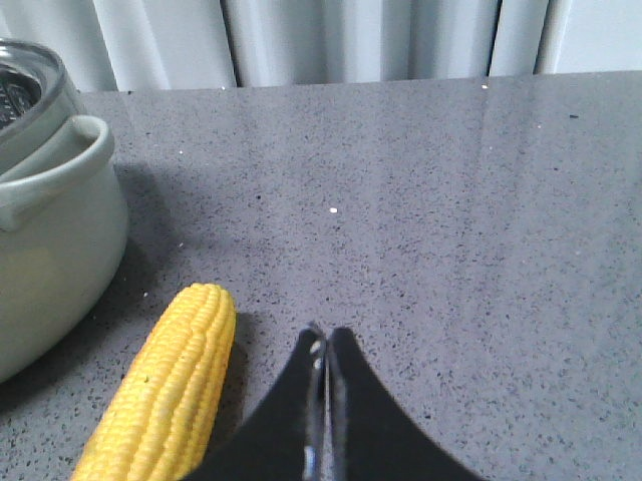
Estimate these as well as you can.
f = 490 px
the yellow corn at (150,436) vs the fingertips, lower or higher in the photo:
Lower
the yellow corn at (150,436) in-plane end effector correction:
Left 7 centimetres; down 8 centimetres
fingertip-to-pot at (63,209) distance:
20 centimetres
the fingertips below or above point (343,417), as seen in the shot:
Above
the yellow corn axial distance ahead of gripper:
6 centimetres
